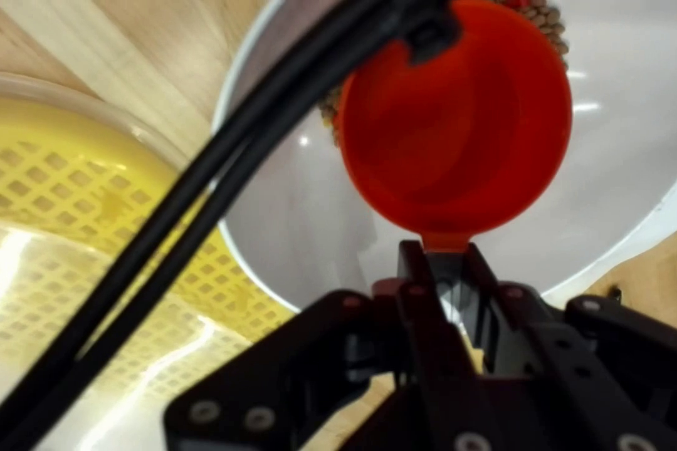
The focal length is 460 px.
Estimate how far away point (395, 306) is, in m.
0.127
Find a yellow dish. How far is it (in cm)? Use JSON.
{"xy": [34, 182], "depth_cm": 18.7}
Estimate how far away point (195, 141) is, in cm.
20.8
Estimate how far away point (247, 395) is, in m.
0.087
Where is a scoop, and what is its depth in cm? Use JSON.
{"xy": [453, 126], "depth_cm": 18.5}
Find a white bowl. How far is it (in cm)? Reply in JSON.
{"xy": [635, 144], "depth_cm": 18.8}
